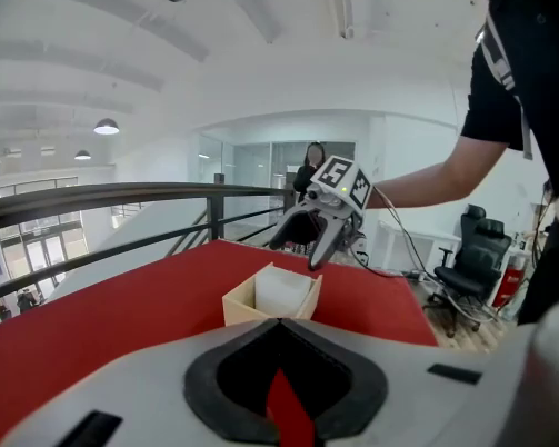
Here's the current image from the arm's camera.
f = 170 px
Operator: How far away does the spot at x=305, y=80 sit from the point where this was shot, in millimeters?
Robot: 2160
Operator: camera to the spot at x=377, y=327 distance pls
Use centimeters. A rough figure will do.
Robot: 28
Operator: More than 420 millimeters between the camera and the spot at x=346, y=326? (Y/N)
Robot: N
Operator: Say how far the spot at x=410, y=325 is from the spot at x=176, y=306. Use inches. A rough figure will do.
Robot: 21
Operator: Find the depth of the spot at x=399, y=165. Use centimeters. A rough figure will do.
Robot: 189
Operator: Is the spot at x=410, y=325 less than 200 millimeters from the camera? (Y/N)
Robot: N
